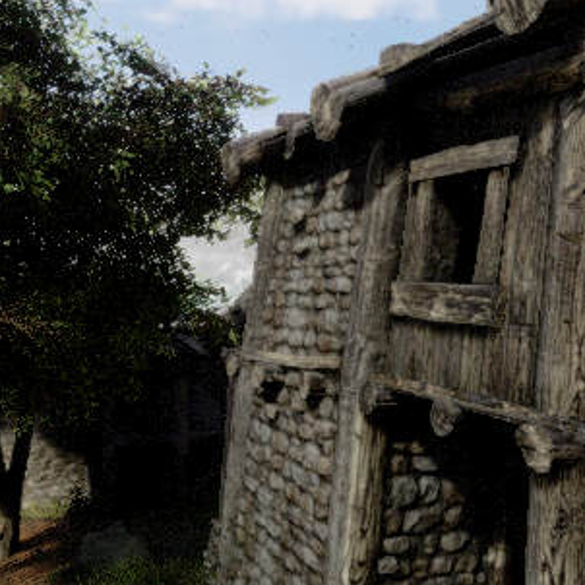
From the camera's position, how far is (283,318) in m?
8.06

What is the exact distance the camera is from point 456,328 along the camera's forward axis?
5517 mm

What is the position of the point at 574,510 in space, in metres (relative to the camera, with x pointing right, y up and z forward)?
(1.86, -1.46, 4.33)

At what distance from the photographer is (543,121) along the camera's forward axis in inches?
196

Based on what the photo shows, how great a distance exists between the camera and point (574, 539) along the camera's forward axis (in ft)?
14.1

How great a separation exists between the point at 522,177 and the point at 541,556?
2805 millimetres

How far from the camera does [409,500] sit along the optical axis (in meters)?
6.50

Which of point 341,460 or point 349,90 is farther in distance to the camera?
point 341,460

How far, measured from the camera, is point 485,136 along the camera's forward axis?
18.2 feet

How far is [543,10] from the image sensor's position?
4269 millimetres

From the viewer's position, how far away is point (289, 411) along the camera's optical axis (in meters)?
7.58

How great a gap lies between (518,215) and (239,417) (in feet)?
16.0

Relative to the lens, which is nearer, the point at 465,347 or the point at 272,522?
the point at 465,347

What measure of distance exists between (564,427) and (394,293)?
2250mm

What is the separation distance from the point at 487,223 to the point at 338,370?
7.66 ft

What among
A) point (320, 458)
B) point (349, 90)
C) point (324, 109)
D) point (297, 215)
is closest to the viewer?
point (349, 90)

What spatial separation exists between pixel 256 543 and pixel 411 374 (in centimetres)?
346

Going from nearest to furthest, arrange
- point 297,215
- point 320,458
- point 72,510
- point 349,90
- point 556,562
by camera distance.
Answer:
1. point 556,562
2. point 349,90
3. point 320,458
4. point 297,215
5. point 72,510

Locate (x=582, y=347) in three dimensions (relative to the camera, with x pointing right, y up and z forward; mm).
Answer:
(1983, -384, 4481)

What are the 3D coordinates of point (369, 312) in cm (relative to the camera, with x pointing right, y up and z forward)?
(74, -21, 632)

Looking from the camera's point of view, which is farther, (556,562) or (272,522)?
(272,522)

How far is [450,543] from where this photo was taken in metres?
6.75

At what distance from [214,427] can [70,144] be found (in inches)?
569
